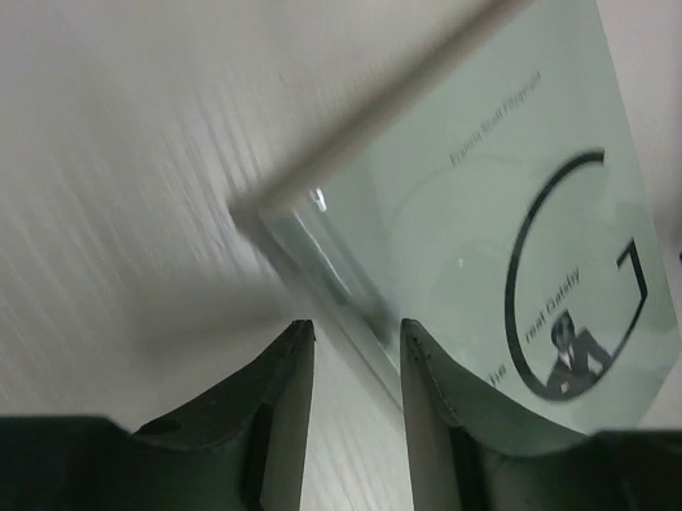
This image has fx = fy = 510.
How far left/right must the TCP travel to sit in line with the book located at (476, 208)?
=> Right 40 mm.
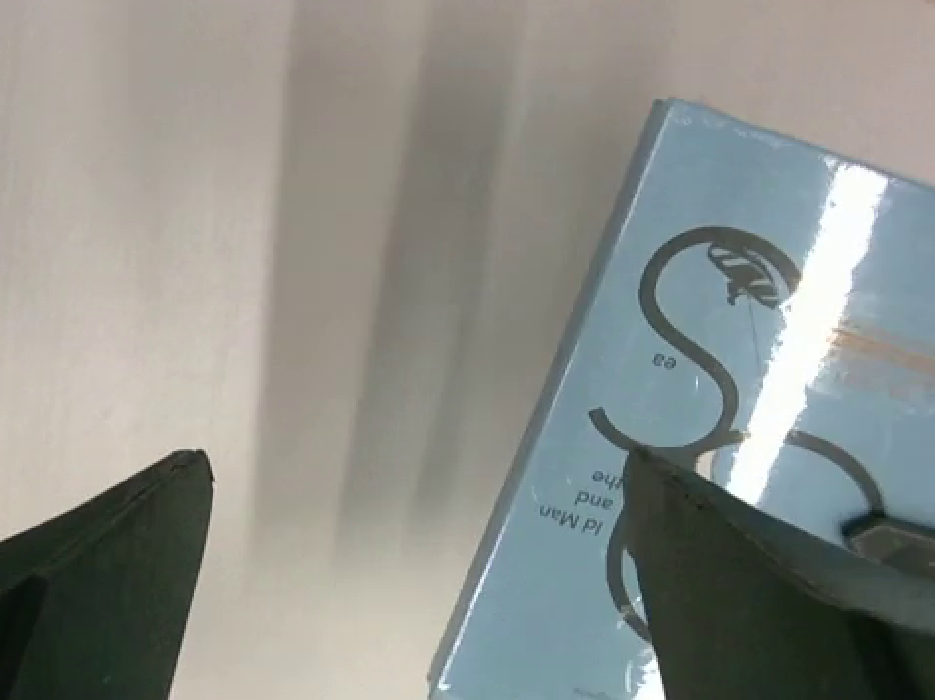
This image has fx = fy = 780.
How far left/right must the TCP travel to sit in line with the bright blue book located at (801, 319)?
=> Right 120 mm.
